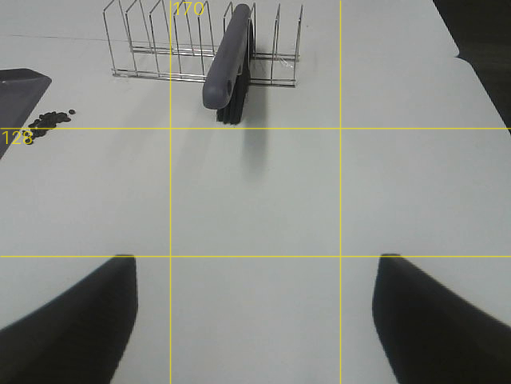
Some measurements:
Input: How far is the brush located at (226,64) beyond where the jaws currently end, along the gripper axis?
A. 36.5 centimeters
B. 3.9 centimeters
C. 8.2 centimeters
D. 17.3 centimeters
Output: A
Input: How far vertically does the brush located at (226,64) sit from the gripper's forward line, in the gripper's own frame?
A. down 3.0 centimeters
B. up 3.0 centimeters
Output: B
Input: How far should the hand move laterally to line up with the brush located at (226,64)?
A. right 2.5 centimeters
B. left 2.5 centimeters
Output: B
